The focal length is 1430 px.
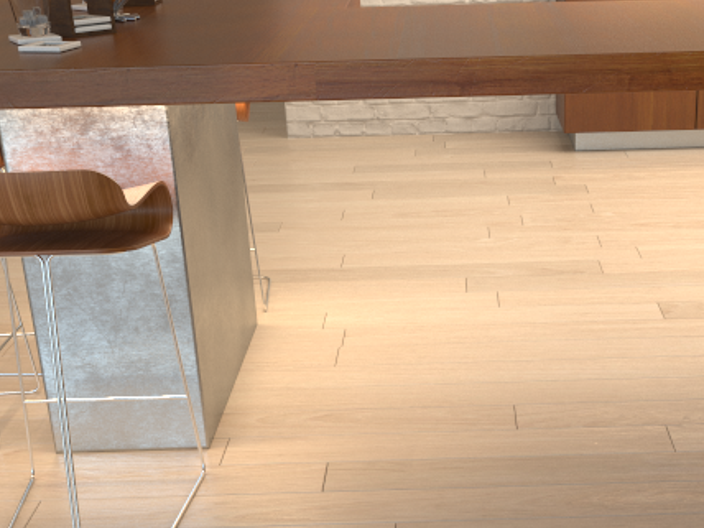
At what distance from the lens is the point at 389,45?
3.15 m

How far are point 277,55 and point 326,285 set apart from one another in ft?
6.23

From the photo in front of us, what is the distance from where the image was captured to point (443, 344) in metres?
4.22

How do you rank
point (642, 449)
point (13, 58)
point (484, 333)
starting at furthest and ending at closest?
1. point (484, 333)
2. point (642, 449)
3. point (13, 58)

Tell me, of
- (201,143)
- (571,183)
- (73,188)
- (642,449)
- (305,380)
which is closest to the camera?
(73,188)

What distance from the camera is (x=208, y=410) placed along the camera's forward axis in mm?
3545

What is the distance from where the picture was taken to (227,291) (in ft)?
13.0

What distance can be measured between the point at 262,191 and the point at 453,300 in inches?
73.9

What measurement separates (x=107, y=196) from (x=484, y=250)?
8.38 feet

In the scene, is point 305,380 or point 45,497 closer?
point 45,497

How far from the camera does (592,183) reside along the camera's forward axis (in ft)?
20.5

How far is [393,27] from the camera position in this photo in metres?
3.46

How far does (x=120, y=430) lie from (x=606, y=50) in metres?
1.45

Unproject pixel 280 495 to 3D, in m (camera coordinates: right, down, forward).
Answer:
(-0.16, 0.51, 3.22)

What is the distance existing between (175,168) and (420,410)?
87 cm

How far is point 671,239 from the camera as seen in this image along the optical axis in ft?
17.3

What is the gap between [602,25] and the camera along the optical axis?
11.0 feet

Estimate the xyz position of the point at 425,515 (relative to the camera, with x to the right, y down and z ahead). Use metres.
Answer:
(0.15, 0.53, 3.07)

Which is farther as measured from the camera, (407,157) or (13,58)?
(407,157)

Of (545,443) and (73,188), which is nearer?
(73,188)

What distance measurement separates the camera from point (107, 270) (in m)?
3.43

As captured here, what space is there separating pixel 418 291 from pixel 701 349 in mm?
1055

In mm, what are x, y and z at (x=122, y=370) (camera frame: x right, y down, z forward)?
(-541, 254, 3486)
